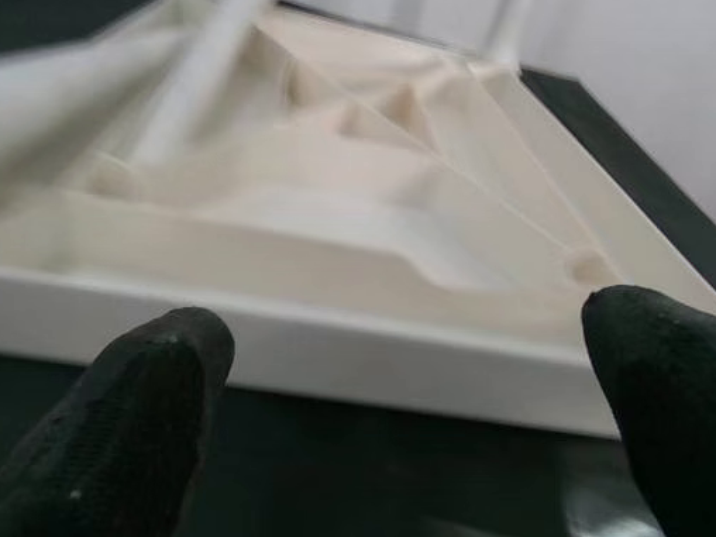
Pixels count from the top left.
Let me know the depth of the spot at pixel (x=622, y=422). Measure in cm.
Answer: About 8.8 centimetres
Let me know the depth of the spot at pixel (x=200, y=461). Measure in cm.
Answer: About 8.8 centimetres
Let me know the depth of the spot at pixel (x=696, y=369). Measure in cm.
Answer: About 7.2 centimetres
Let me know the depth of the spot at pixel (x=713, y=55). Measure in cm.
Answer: About 83.2 centimetres
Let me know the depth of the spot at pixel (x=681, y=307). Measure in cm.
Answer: About 8.4 centimetres
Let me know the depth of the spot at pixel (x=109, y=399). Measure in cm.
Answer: About 6.9 centimetres
